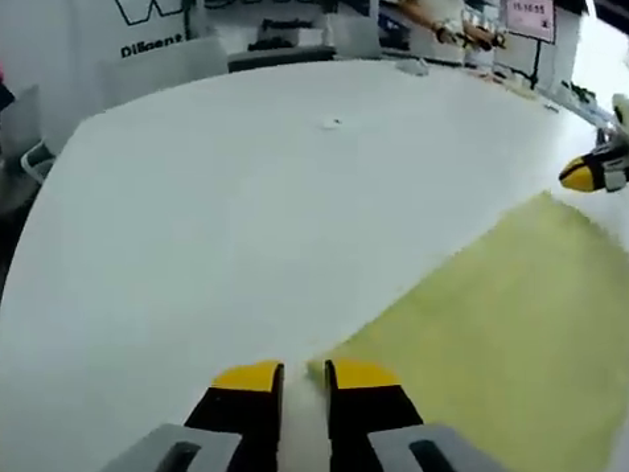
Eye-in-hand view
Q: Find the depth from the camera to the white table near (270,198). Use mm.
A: about 249 millimeters
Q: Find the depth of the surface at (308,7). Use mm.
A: about 2106 millimeters
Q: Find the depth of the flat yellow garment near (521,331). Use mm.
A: about 145 millimeters
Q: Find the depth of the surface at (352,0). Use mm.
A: about 2146 millimeters
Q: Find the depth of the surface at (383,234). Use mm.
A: about 216 millimeters
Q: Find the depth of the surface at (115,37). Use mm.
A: about 1346 millimeters
